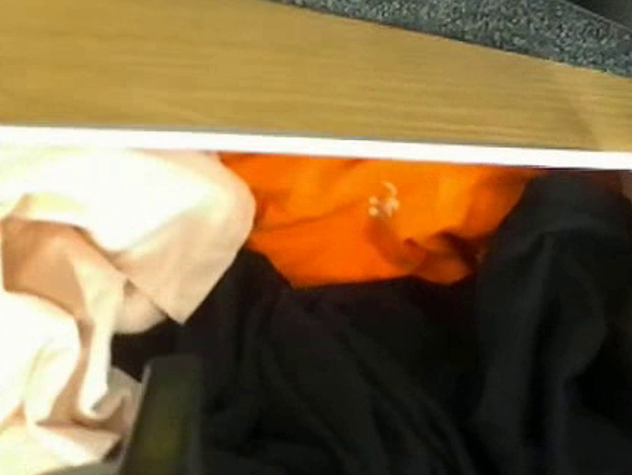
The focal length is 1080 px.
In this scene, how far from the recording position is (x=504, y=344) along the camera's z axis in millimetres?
465

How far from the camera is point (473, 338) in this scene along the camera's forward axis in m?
0.495

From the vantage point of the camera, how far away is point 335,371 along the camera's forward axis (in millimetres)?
455

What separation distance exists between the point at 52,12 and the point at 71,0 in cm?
1.2

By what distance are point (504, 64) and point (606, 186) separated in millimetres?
105

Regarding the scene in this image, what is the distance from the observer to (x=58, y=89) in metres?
0.583

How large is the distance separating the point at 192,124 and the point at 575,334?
231mm

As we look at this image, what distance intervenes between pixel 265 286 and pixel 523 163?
140mm

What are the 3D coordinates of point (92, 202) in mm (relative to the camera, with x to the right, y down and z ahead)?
(-99, -15, 476)

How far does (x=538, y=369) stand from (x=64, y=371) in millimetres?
213

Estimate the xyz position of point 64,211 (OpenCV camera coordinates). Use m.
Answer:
(-0.112, -0.011, 0.477)

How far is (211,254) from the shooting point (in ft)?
1.641

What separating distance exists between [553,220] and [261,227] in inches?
5.76

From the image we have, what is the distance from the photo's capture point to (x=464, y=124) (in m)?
0.560

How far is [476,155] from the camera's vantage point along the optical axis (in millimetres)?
440

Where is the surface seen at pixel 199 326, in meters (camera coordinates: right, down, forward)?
(-0.054, 0.041, 0.500)

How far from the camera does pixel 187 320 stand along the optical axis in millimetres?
505

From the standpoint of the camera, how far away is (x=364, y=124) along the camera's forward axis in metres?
0.564
